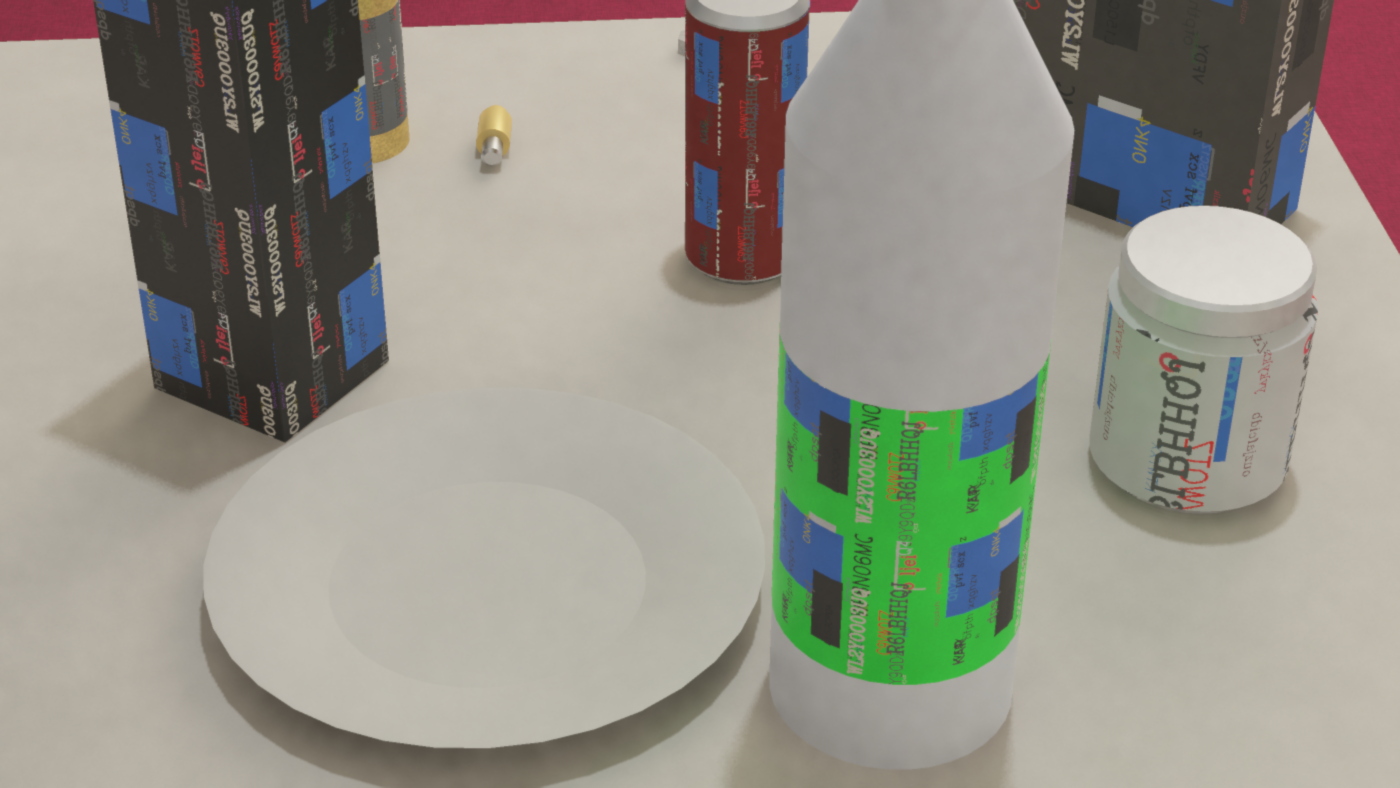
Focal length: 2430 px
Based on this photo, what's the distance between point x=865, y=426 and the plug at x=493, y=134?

45.8 centimetres

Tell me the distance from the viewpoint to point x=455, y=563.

92.7 centimetres

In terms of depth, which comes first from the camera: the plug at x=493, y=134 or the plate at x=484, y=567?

The plate

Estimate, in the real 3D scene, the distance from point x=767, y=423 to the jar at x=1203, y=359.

18.9 centimetres

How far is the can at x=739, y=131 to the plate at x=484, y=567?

23.4 centimetres

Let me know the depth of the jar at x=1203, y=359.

91.0 centimetres

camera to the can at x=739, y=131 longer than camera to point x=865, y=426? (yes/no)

Yes

